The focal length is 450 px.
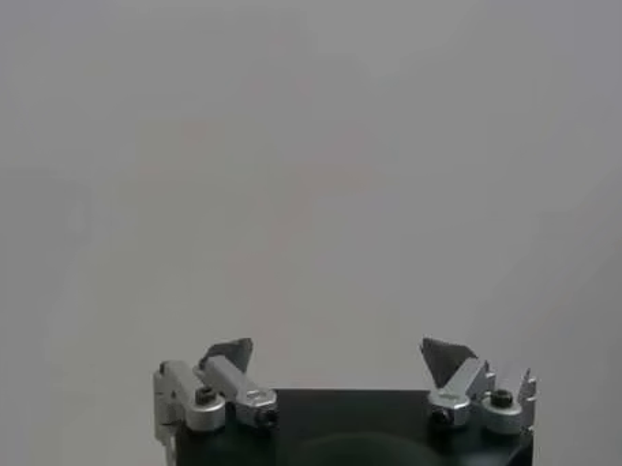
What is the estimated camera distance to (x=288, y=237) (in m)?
0.436

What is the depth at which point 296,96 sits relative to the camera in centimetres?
45.3

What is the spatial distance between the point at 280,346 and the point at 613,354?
1.036 ft

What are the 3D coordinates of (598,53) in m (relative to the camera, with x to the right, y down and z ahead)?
(0.286, -0.179, 0.441)

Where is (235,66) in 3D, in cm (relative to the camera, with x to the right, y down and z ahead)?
(-7.9, -17.4, 46.8)

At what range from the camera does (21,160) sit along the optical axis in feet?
1.592

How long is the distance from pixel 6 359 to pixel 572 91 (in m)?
0.638

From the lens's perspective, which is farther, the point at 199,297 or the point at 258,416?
the point at 199,297

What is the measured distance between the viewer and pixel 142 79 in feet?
1.572

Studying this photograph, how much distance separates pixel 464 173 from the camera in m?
0.427

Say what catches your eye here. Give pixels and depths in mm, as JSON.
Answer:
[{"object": "wall", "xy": [338, 354], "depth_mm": 418}]

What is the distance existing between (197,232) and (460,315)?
10.54 inches

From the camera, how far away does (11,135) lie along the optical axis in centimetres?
48.8

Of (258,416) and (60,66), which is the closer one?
(258,416)

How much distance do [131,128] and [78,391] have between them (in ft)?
0.902

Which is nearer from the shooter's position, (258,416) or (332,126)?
(258,416)

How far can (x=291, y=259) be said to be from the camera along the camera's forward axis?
433 millimetres

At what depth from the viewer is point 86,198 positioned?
47.2 cm
